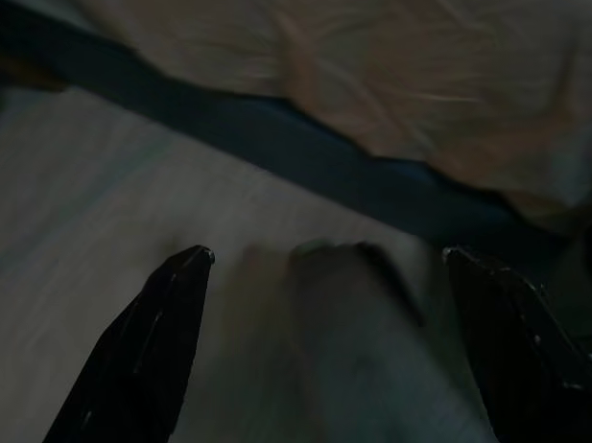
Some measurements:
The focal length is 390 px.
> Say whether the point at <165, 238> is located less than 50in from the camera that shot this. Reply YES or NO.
YES
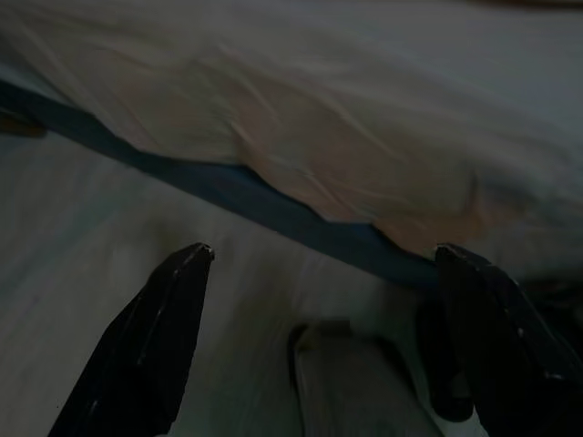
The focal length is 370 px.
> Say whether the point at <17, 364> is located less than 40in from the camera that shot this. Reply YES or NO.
YES
